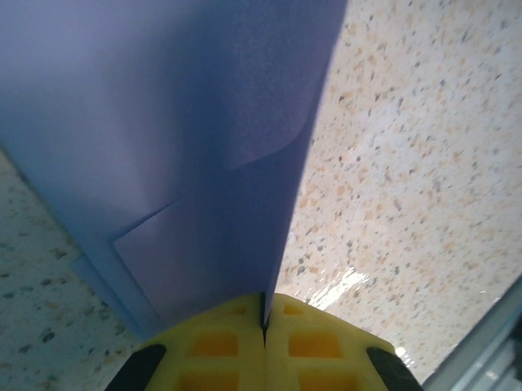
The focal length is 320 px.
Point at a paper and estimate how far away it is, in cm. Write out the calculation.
Position in the image: (188, 147)
Opposite edges: (19, 169), (303, 169)
Size in pixels = 303 - 19 = 284 px
Physical size ≈ 7.3 cm
Depth = focal length * physical size / size in pixels = 320 * 7.3 / 284 = 8.2 cm
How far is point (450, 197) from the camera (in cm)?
14.7
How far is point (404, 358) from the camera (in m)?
0.155
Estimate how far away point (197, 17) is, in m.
0.076
